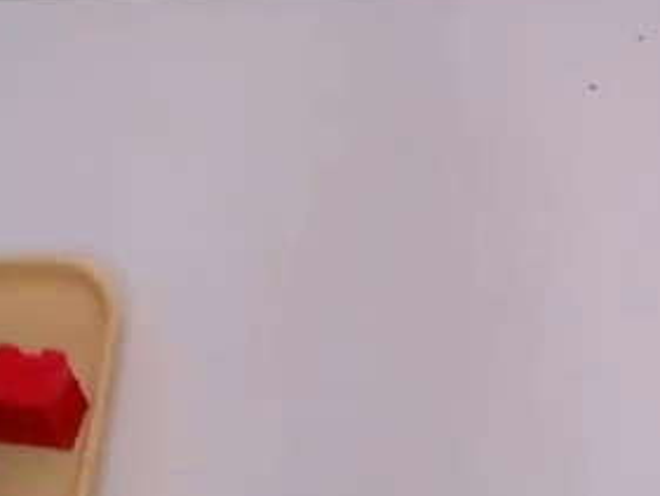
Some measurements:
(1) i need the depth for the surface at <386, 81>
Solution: 444 millimeters
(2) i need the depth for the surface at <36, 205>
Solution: 404 millimeters
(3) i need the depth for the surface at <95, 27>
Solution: 484 millimeters
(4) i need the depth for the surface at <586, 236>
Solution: 372 millimeters
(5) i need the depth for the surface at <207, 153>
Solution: 417 millimeters
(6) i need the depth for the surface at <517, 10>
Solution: 475 millimeters
